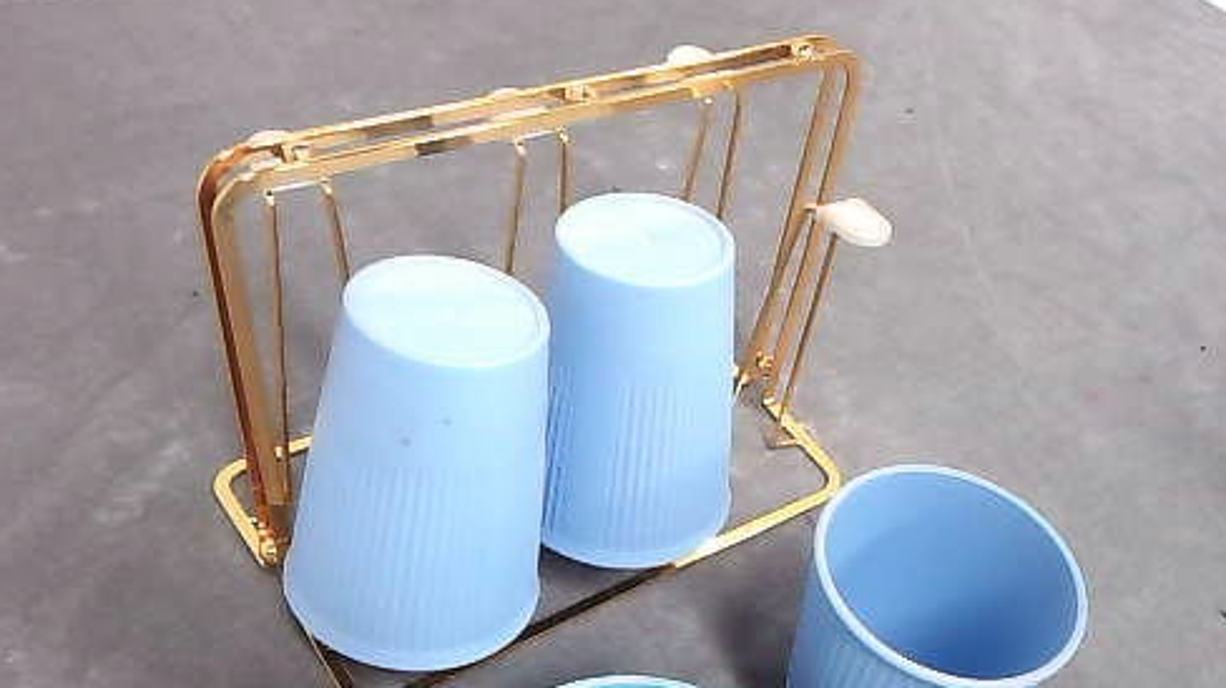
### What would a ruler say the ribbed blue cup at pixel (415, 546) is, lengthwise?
12cm

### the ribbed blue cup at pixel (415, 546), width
7cm

